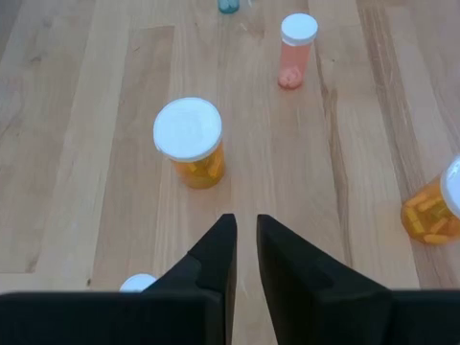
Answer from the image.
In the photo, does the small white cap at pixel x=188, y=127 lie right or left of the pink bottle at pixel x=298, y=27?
Left.
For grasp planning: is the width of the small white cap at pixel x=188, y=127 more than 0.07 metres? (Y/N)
N.
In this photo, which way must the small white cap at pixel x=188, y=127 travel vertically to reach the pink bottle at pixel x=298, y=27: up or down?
Up.
